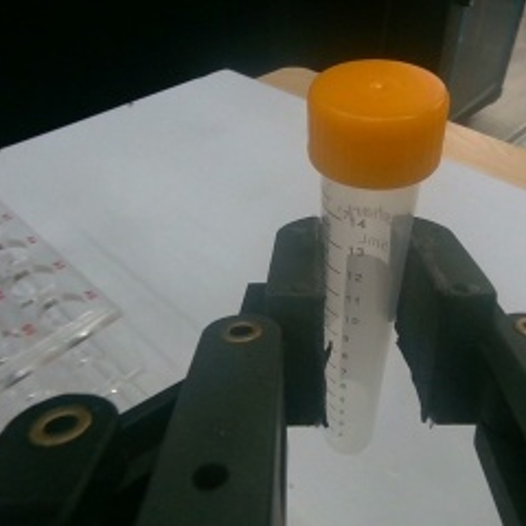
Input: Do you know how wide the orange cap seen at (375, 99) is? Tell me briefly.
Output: Around 1.7 cm across.
